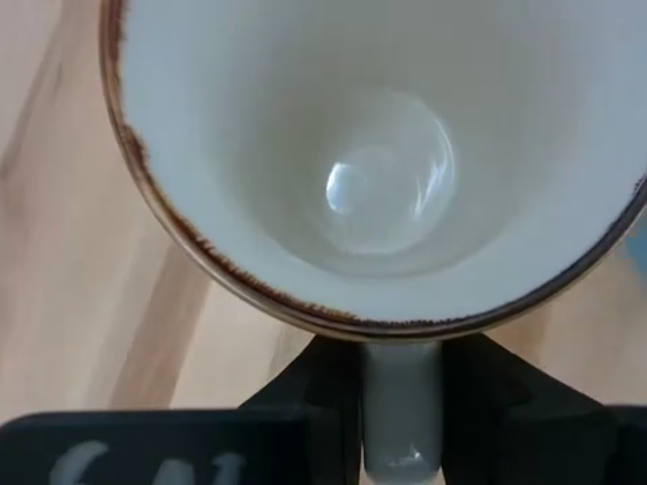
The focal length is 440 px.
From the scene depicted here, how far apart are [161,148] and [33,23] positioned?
0.266 metres

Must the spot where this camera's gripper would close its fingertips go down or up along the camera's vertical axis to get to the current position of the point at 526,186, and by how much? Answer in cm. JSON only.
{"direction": "up", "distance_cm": 3.2}

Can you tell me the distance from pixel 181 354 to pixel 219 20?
183mm

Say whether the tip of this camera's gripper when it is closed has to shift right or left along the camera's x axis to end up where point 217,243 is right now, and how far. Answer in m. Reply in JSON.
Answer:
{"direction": "left", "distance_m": 0.034}

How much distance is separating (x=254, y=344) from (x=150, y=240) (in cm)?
8.0

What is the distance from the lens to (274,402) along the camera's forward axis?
6.1 cm

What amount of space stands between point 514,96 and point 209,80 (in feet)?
0.211

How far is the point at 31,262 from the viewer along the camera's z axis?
24.1cm

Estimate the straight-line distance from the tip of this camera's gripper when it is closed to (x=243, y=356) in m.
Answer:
0.138

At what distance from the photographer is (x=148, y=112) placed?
7.4 centimetres

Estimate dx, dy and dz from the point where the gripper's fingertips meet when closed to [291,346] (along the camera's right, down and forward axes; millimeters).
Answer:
(-33, 34, 119)

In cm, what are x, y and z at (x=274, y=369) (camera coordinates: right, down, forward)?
(-2.5, 6.6, 22.6)

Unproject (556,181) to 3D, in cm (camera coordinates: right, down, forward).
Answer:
(4.5, -1.2, 8.3)

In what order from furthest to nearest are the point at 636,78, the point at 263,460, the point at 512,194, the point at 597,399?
the point at 597,399
the point at 512,194
the point at 636,78
the point at 263,460

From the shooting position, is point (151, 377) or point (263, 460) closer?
point (263, 460)

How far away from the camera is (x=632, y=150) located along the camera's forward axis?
0.226 feet

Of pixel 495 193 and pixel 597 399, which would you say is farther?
pixel 597 399

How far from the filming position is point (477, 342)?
0.258 feet

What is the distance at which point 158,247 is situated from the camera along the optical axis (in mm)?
240

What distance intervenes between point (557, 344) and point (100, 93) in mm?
289

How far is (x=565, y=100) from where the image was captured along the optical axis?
8.3 cm

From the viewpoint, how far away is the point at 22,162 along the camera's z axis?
0.251m

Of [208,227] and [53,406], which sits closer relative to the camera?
[208,227]

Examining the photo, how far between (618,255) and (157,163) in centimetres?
24.6

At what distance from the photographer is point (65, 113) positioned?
25.6 cm

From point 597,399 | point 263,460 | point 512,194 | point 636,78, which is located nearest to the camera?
point 263,460

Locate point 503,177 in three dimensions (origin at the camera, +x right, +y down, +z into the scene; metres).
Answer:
(0.041, -0.015, 0.097)
